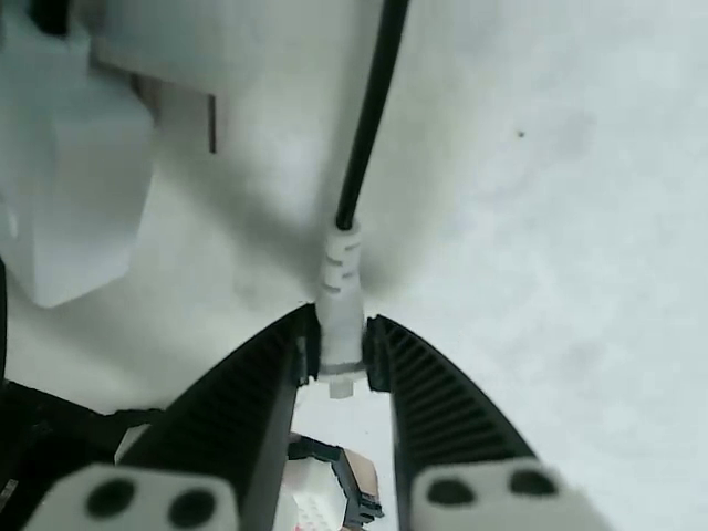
The physical width of the white plug at (340, 299) comes out to 11 mm.
Relative to the camera, the white plug at (340, 299) sits at a depth of 118 mm.
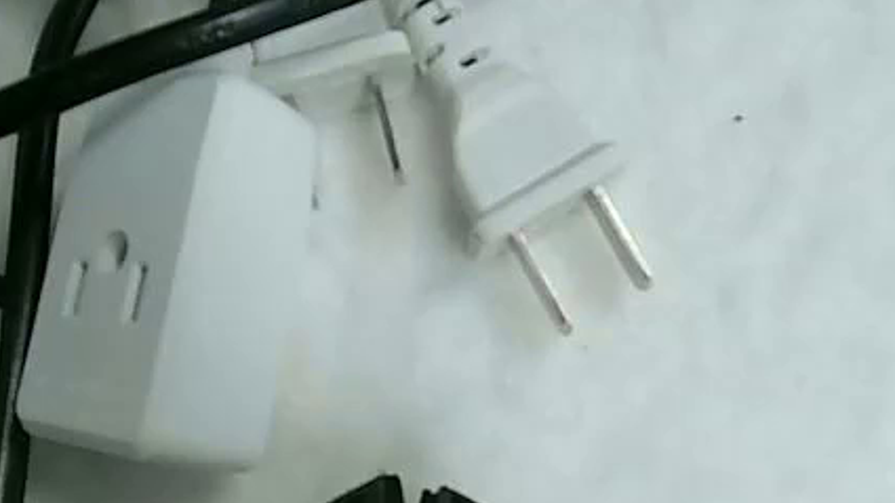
The physical width of the plug at (165, 316) comes out to 32 mm.
Relative to the camera, the plug at (165, 316) sits at a depth of 110 mm.
